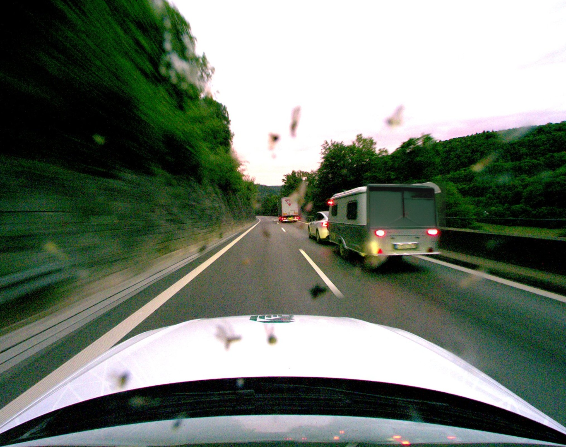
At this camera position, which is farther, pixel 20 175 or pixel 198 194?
pixel 198 194

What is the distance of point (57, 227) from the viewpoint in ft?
15.6

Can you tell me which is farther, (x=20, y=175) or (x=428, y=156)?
(x=428, y=156)

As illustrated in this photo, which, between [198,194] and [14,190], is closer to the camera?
[14,190]

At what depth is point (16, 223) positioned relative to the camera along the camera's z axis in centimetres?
437

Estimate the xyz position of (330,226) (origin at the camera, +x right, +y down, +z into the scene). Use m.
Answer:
(1.99, 0.13, 11.74)

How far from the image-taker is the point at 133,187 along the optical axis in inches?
319

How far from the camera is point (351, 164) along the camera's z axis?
6247 cm

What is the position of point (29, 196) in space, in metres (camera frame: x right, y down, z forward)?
(-4.51, -0.48, 4.56)

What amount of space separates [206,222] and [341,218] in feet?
31.1

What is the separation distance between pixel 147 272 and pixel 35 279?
11.1ft

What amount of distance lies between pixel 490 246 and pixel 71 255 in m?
9.82

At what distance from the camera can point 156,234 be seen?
871 cm

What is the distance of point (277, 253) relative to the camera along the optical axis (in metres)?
10.7

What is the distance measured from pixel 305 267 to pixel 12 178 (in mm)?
6600

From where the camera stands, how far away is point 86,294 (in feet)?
16.2

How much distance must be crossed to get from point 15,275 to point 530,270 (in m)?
9.85

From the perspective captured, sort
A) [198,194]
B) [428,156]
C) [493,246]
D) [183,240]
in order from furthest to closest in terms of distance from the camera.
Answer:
[428,156] > [198,194] > [183,240] > [493,246]

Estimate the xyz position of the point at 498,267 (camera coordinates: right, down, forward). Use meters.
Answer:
(4.97, 1.00, 6.60)

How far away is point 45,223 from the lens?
456 centimetres

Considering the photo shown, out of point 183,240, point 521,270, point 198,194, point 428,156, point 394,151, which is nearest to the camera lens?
point 521,270

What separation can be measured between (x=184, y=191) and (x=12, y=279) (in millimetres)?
10244

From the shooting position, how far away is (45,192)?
4677mm
